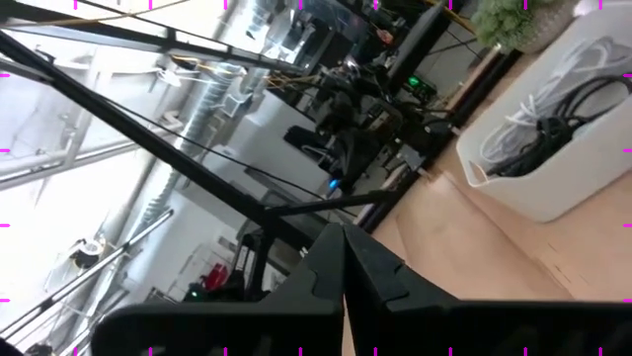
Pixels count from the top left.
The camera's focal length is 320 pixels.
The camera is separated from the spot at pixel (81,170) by 3.633 m.
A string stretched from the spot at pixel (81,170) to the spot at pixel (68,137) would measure 0.542 m.
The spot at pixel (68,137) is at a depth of 3.224 m.
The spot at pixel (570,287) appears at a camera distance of 0.264 m.
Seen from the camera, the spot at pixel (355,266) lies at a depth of 0.082 m.
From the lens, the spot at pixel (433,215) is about 0.545 m away.
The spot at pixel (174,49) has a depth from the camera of 2.557 m.
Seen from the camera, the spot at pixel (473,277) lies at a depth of 0.369 m.
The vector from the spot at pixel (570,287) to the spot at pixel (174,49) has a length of 2.869 m.
